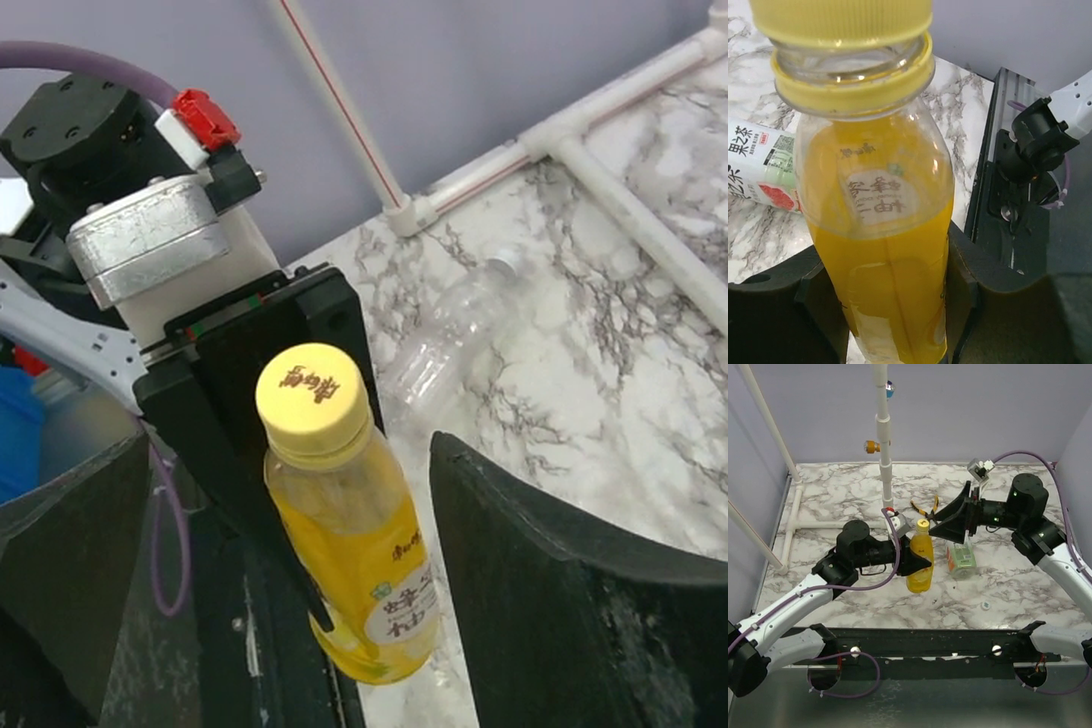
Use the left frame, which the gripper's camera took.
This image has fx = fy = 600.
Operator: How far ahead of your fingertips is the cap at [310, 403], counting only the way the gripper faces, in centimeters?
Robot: 1.4 cm
